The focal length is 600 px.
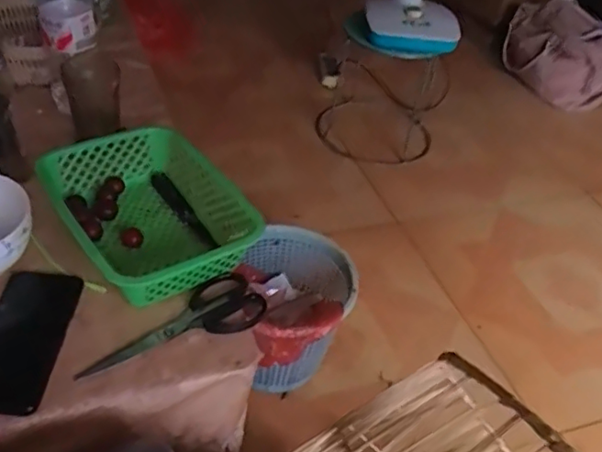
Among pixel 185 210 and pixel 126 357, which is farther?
pixel 185 210

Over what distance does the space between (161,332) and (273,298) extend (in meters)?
0.458

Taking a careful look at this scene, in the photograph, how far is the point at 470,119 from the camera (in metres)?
1.867

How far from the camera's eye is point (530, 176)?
1.700 meters

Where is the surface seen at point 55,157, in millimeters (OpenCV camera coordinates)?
(-289, -81, 704)

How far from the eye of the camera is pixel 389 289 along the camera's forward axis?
1.275 meters

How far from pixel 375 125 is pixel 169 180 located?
3.299ft

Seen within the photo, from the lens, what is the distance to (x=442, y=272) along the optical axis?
1.335m

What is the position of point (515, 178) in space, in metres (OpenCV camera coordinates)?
(0.594, -0.132, 1.679)

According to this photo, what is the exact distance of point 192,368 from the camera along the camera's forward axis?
0.577 m

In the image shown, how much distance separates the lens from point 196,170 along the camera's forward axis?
2.476 feet

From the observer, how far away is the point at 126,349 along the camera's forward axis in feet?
1.908

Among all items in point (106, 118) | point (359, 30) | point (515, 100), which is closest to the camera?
point (106, 118)

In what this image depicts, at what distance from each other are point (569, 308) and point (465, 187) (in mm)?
425

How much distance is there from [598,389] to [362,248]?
54.3 cm

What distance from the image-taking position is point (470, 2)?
215.3cm

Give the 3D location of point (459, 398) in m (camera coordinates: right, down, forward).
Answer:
(0.182, 0.199, 0.693)

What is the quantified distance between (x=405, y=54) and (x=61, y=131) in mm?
891

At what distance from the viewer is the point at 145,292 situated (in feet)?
1.975

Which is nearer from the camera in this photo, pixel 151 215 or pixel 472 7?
pixel 151 215

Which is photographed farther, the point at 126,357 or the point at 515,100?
the point at 515,100

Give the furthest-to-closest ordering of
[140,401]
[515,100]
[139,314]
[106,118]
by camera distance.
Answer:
[515,100] → [106,118] → [139,314] → [140,401]

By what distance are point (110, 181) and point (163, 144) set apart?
0.085 metres
